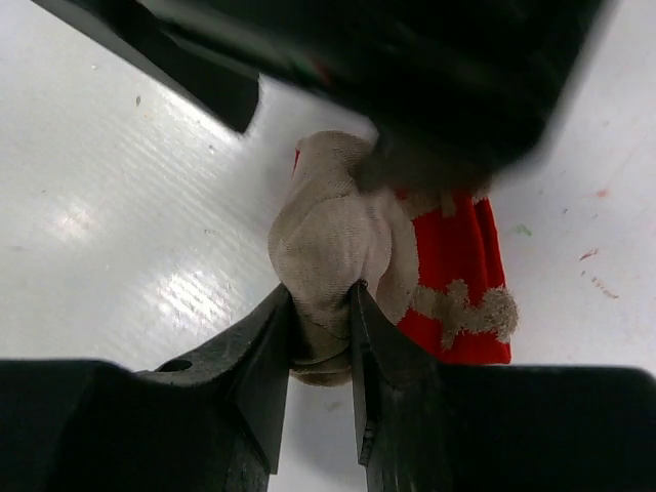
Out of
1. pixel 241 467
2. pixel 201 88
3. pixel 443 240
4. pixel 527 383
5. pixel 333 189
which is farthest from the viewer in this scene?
pixel 443 240

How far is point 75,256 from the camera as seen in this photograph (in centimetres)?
16.1

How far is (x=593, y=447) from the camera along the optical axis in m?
0.029

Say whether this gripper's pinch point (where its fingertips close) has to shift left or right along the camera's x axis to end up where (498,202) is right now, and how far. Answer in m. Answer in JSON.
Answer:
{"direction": "right", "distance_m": 0.074}

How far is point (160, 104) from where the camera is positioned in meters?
0.164

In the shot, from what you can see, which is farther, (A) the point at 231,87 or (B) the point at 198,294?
(B) the point at 198,294

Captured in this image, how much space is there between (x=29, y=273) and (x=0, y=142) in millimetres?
54

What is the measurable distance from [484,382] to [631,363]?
0.605 ft

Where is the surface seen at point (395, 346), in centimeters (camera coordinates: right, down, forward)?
(1.3, 2.3, 8.8)

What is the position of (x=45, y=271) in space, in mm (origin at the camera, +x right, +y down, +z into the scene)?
(-117, 11, 160)

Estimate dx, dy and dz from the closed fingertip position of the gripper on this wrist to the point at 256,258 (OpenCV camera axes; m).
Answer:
(-0.027, -0.012, 0.015)

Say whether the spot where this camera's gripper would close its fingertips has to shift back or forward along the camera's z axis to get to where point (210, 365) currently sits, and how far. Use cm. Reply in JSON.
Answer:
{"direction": "back", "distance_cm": 7.4}

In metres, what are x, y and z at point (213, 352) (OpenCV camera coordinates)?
(-0.026, 0.023, 0.084)

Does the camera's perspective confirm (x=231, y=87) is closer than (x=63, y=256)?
Yes

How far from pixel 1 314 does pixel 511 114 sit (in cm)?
19.4

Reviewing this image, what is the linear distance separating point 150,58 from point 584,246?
6.90 inches

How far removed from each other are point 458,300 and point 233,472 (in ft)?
0.346

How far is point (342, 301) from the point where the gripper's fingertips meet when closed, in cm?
2.0

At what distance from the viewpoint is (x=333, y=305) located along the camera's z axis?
12.8 centimetres

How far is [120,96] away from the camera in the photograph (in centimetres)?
16.4

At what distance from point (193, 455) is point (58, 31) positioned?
0.605 ft

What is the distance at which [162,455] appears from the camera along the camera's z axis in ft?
0.158

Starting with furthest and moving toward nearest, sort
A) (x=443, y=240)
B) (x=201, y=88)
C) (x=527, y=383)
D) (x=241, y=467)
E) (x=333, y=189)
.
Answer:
(x=443, y=240), (x=333, y=189), (x=201, y=88), (x=241, y=467), (x=527, y=383)

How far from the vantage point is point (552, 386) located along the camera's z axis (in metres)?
0.032

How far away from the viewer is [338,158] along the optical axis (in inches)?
5.20

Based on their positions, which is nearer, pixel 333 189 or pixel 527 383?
pixel 527 383

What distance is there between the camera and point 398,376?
6.9 cm
